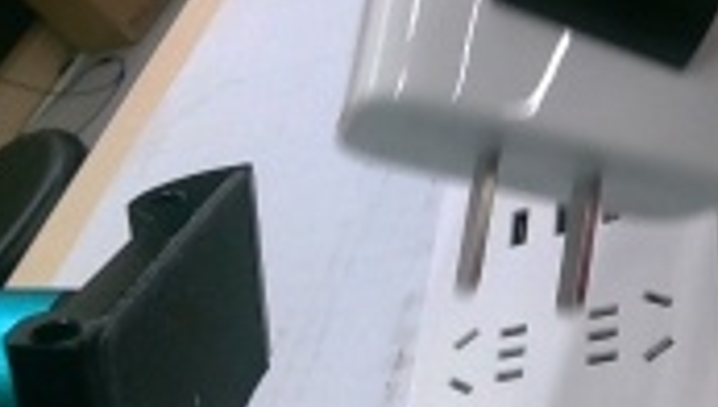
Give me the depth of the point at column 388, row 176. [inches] Somewhere near 14.0 inches.
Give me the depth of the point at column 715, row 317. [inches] Somewhere near 7.7 inches.
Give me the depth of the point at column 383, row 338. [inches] Somewhere near 12.0 inches.
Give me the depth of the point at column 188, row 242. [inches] Somewhere near 3.6 inches.
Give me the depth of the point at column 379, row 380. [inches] Somewhere near 11.5 inches.
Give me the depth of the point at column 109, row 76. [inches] Somewhere near 106.4 inches.
